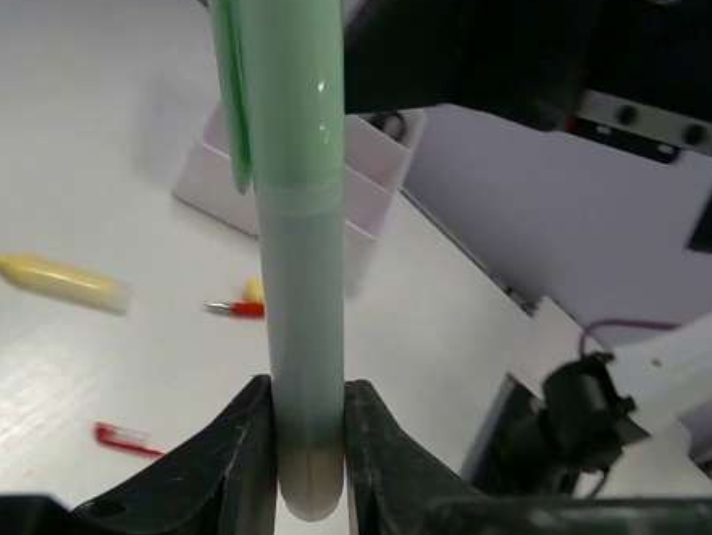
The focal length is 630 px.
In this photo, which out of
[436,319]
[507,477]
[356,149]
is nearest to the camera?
[507,477]

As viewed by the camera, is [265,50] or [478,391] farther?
[478,391]

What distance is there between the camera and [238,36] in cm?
8.7

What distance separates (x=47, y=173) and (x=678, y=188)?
65.8 centimetres

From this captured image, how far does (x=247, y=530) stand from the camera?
64 millimetres

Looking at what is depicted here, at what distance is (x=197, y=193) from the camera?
58.1 centimetres

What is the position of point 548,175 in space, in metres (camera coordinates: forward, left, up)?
(0.794, -0.236, 0.112)

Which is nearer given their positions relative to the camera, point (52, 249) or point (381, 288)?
point (52, 249)

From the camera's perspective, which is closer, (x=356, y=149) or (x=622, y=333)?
(x=356, y=149)

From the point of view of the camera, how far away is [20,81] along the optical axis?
1.866ft

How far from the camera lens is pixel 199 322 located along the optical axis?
1.684 feet

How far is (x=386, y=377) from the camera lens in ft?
1.957

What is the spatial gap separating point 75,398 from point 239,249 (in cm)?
22.2

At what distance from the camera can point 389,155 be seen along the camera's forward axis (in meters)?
0.645

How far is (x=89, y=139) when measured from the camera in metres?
0.572

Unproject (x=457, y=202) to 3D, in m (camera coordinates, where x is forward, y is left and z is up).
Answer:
(0.859, -0.135, 0.085)

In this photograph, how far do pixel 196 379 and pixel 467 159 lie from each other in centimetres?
49.3

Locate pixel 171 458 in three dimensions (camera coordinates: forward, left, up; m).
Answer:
(0.091, 0.027, -0.028)

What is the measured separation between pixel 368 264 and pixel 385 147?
125 millimetres

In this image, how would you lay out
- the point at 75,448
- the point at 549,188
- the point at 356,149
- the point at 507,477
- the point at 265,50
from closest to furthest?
the point at 265,50 → the point at 75,448 → the point at 507,477 → the point at 356,149 → the point at 549,188

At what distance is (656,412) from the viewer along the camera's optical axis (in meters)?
0.497

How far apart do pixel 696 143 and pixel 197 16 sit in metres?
0.739

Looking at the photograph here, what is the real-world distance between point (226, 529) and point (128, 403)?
0.407 meters
